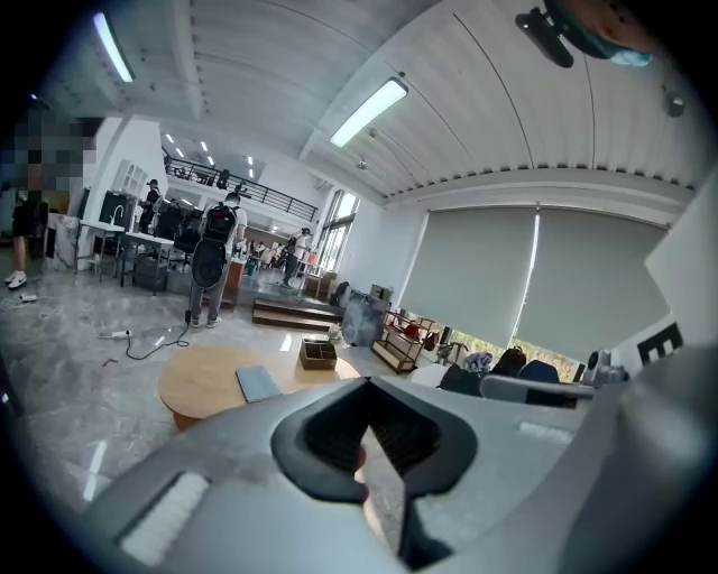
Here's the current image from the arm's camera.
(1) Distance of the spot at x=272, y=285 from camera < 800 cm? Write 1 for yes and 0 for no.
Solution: 1
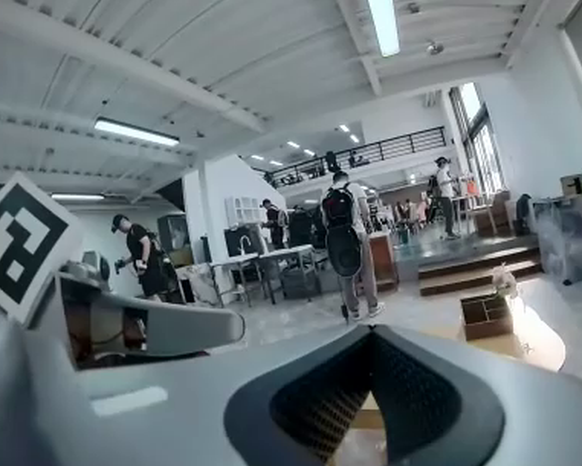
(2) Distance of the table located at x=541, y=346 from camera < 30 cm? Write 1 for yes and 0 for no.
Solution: 0
